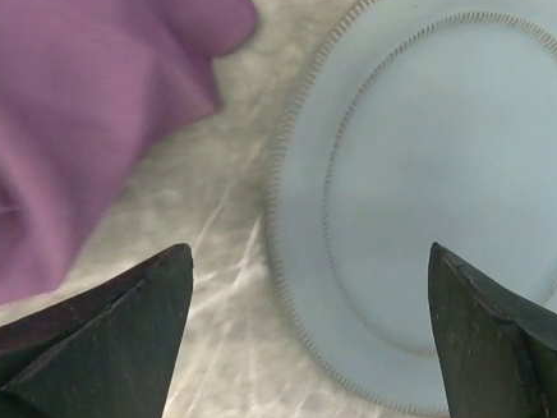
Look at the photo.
- Tell me the distance between the camera and the teal plate at column 469, row 159.
- It's roughly 23.9 centimetres from the lens.
- Locate a purple cloth and estimate the distance from the camera (cm).
- column 23, row 82, 12.8 centimetres
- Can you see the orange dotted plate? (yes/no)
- no
